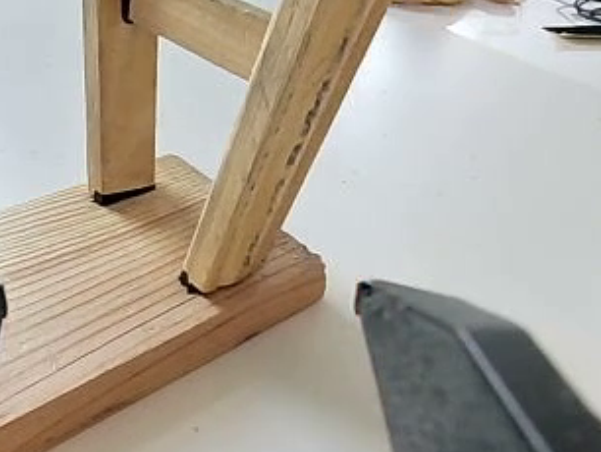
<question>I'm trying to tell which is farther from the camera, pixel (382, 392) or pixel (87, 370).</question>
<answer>pixel (87, 370)</answer>
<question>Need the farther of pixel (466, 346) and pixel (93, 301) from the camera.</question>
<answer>pixel (93, 301)</answer>
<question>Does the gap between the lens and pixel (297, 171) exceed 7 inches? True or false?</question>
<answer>true</answer>
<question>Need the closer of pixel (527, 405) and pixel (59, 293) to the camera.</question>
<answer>pixel (527, 405)</answer>
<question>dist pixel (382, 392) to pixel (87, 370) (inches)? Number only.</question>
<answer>5.5</answer>
